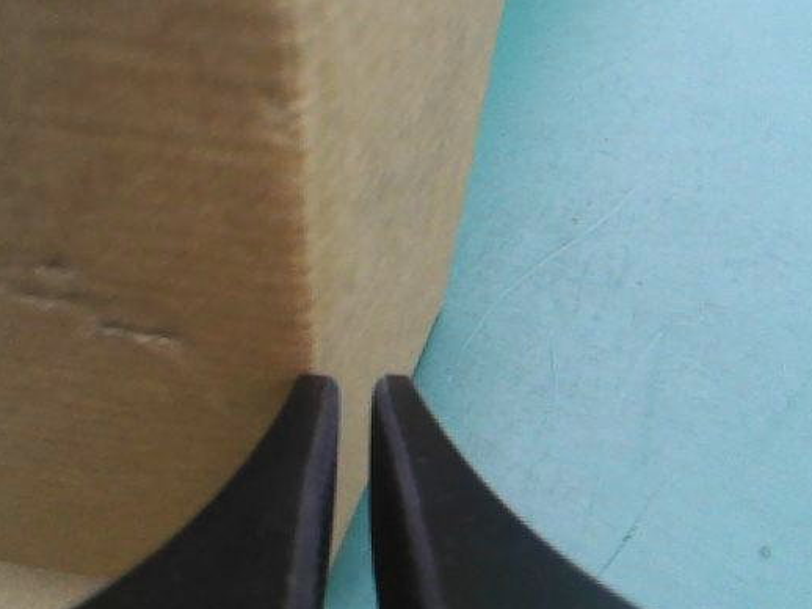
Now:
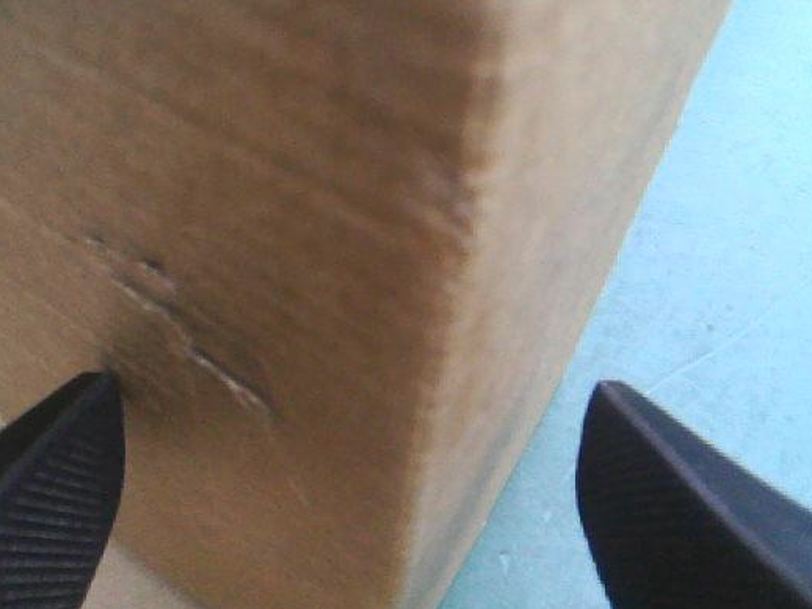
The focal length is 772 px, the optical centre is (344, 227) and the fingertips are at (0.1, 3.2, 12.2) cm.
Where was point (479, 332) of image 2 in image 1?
[325, 214]
